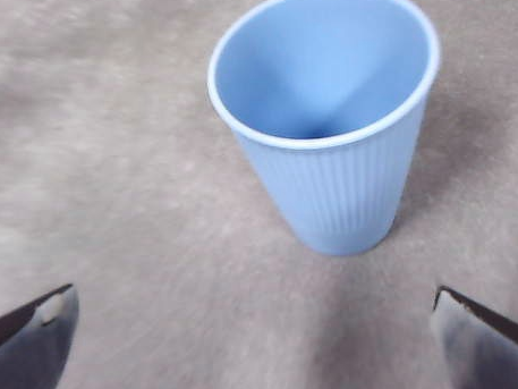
Laterally, the cup located at 323,73 lies away from the gripper tips by 0.030 m right.
Aligning the fingers with the cup located at 323,73, as seen in the wrist camera, takes a vertical move of 0.042 m up.
The fingertips would draw even with the cup located at 323,73 after a forward move of 0.121 m.
